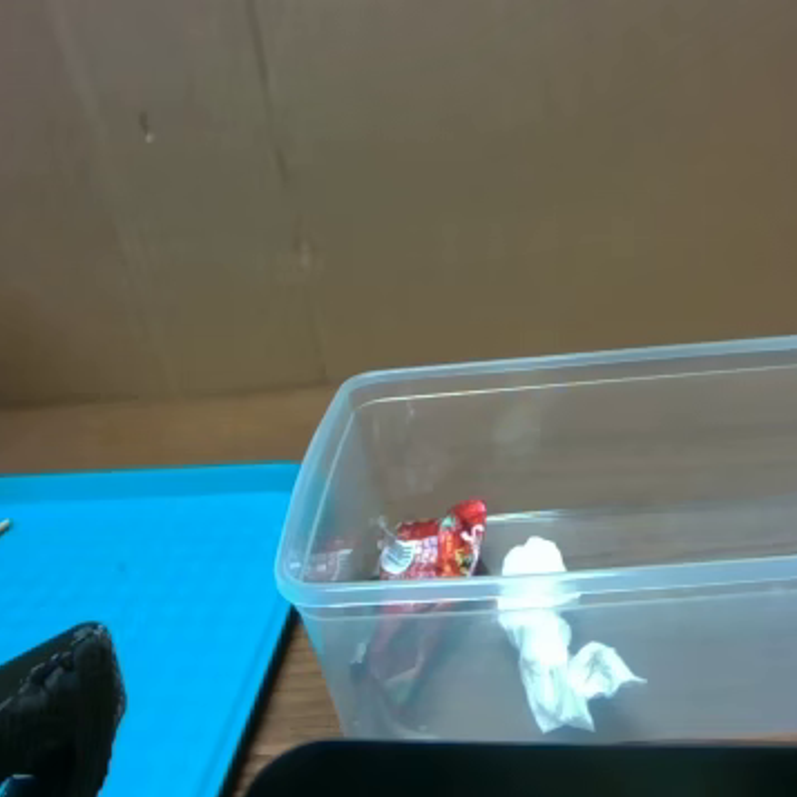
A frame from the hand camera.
Seen from my wrist camera, is the white tissue scrap located at x=565, y=682 above or below my line, and how far?
A: down by 14.5 cm B: up by 14.5 cm
A: down by 14.5 cm
Distance from the jaw tips to the white tissue scrap located at x=565, y=682 along the approach axis?
A: 13.8 cm B: 3.9 cm C: 7.4 cm
A: 13.8 cm
my fingertips and the teal tray located at x=135, y=550, less than 100 cm apart?
A: Yes B: No
A: Yes
Is the white tissue scrap located at x=565, y=682 leftward or rightward of the gripper?
A: left B: right
B: right
